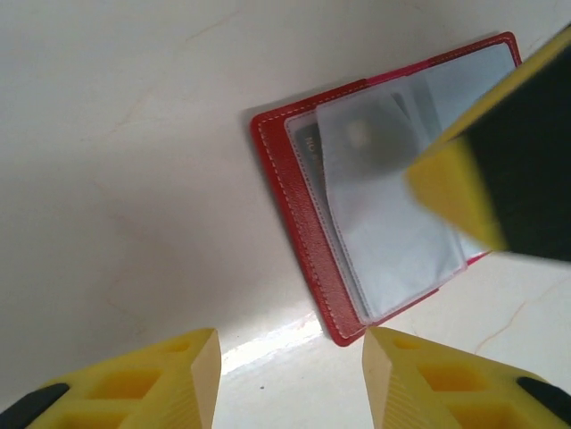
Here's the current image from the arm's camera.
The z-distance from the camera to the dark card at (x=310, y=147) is 15.2 cm.
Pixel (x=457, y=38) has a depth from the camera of 18.1 cm.
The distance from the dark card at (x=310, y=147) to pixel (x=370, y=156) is 3.0 cm.
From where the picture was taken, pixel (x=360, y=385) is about 16.2 cm away.
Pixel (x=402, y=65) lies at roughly 16.9 cm from the camera.
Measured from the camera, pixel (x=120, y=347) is 12.8 cm away.
